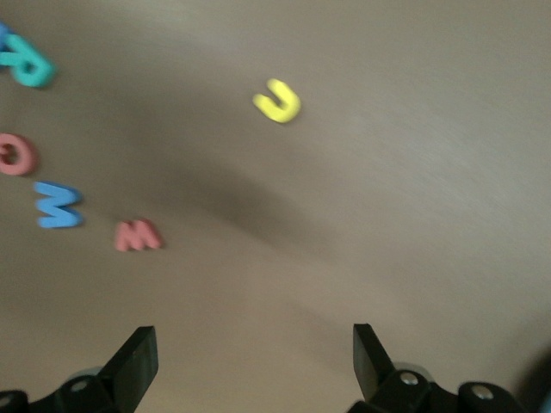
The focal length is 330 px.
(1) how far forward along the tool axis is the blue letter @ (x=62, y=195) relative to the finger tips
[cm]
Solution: Around 10.9 cm forward.
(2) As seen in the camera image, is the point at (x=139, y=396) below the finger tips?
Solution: Yes.
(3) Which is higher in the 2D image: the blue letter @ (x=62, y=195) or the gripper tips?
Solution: The blue letter @ (x=62, y=195) is higher in the 2D image.
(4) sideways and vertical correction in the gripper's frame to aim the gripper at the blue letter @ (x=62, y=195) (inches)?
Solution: The gripper should go 6.3 in left and 2.3 in up.
